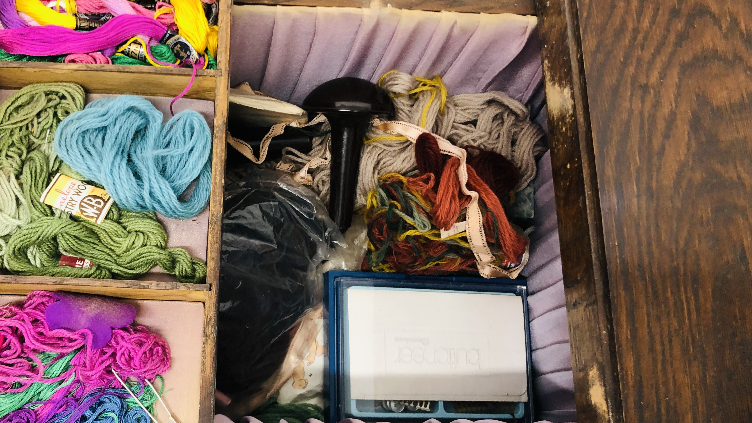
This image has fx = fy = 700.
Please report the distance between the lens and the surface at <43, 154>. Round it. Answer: about 0.47 m
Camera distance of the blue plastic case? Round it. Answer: about 0.55 m
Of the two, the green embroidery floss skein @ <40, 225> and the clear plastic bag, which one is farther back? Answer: the clear plastic bag
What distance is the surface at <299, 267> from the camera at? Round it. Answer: about 0.57 m
